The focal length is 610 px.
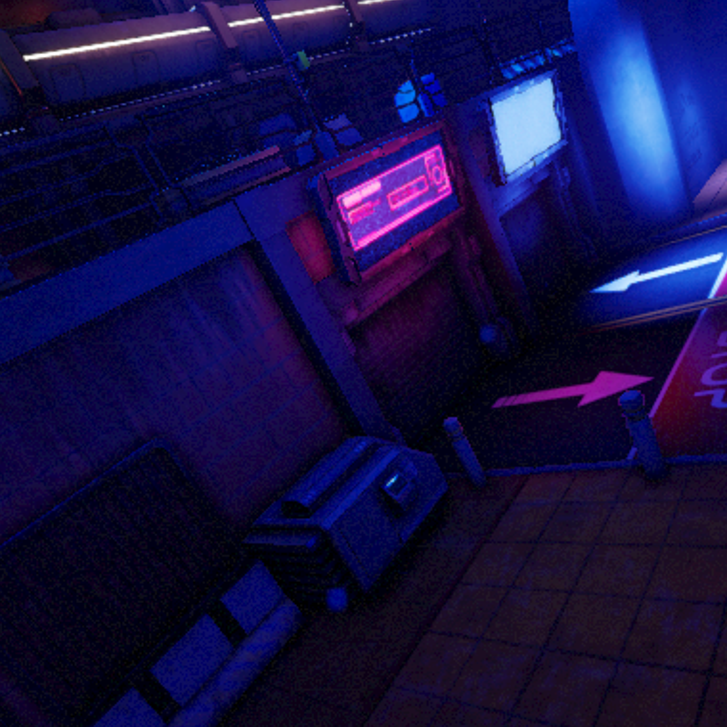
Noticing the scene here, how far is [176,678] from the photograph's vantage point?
6205mm

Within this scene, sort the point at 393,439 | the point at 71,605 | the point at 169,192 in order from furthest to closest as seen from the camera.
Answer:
the point at 393,439
the point at 169,192
the point at 71,605

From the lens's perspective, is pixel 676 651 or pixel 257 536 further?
pixel 257 536

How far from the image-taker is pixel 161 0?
15404 millimetres

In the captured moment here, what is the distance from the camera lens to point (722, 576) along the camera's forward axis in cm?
479

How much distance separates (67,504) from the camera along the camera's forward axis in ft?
19.7

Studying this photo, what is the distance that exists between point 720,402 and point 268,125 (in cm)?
1400

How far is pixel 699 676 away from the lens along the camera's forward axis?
4061mm

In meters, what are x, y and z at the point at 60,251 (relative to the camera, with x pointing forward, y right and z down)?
(13.08, -5.84, -2.05)

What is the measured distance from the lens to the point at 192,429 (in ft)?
24.8

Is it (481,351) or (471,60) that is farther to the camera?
(471,60)

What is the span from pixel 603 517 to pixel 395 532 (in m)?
2.44

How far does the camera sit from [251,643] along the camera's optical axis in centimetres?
679

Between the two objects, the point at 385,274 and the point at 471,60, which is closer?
the point at 385,274

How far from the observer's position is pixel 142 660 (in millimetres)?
6094

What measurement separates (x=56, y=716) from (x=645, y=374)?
876 centimetres

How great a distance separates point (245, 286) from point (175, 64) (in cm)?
840

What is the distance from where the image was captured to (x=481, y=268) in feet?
41.7

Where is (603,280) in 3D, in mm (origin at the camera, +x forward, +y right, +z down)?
(14832, 5911, -1950)

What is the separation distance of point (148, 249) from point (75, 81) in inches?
293

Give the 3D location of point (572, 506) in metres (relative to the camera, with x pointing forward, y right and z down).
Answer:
(6.76, 2.46, 1.68)

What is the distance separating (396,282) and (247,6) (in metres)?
9.20

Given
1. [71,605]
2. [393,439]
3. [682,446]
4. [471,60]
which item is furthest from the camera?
[471,60]
